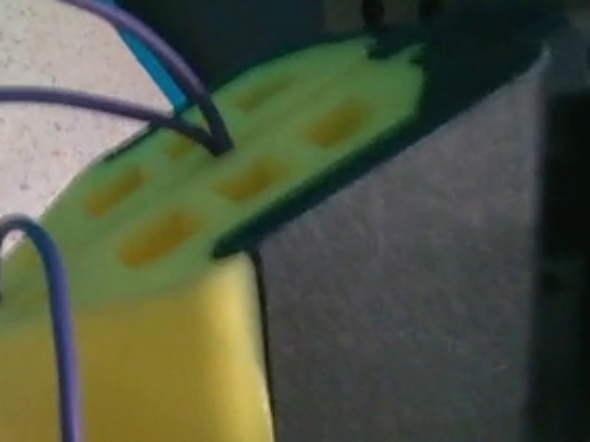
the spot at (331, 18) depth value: 5.9 inches.
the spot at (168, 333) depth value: 3.2 inches.
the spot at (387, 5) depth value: 5.4 inches.
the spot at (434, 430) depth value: 3.7 inches.
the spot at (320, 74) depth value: 4.4 inches.
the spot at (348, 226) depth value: 3.2 inches.
